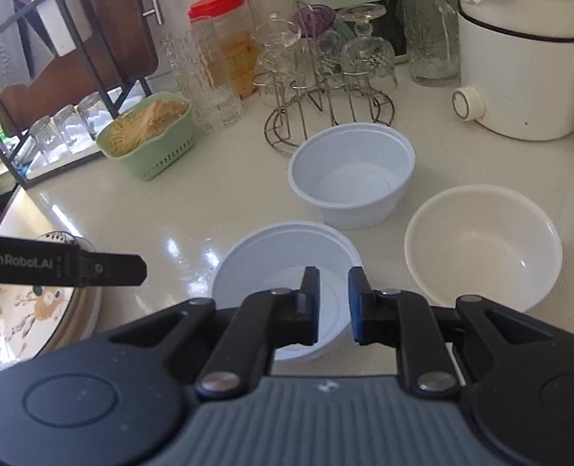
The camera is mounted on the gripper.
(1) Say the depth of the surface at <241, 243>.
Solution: 29.6 cm
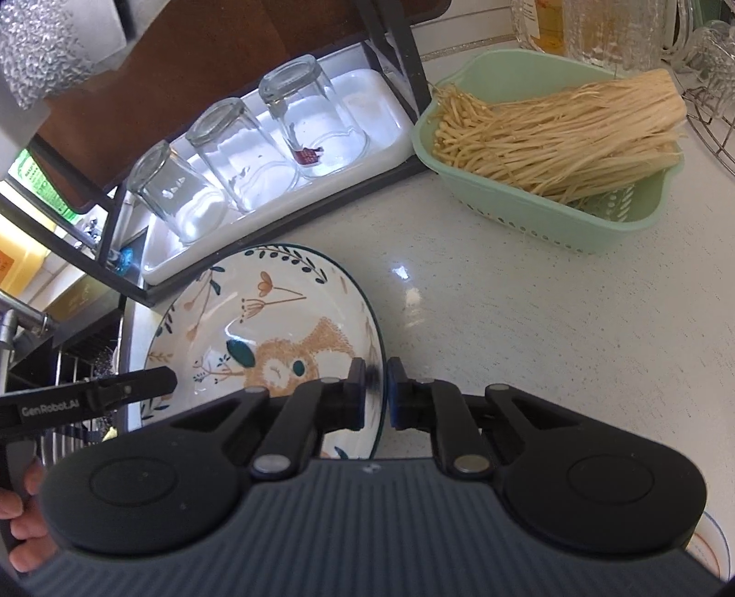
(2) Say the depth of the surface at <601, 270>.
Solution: 16.6 cm
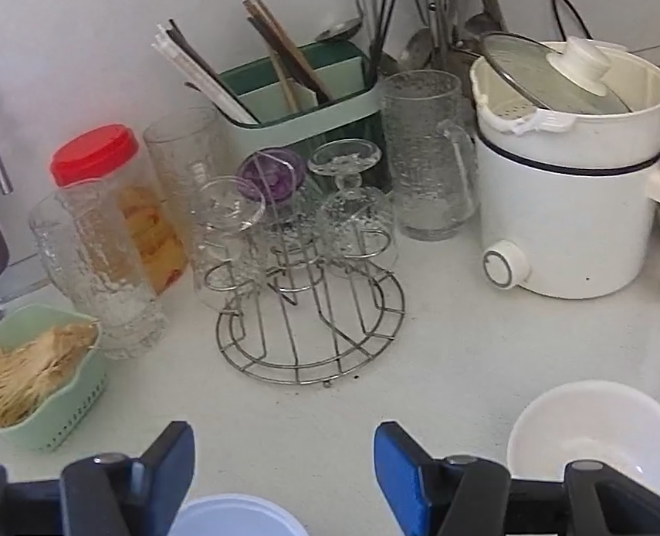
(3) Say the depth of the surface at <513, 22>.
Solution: 69.5 cm
